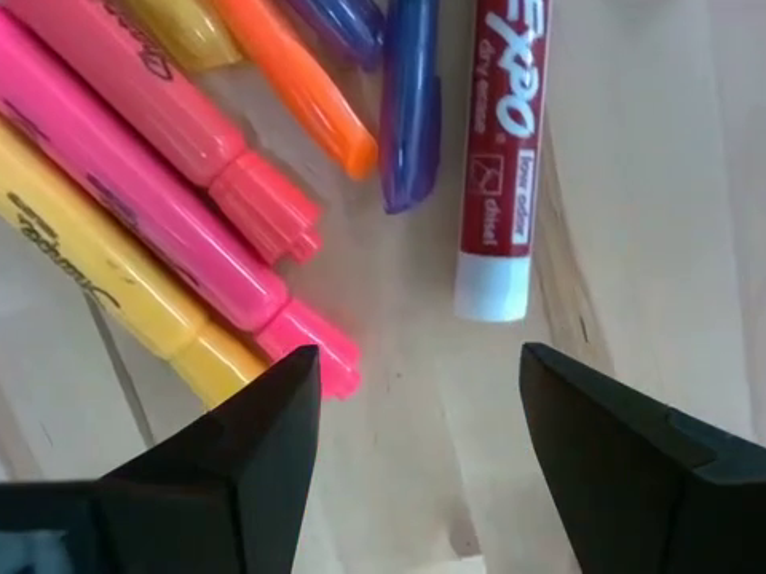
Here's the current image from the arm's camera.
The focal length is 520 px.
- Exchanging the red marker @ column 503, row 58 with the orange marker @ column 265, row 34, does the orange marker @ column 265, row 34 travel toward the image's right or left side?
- right
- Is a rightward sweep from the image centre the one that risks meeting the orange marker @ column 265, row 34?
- no
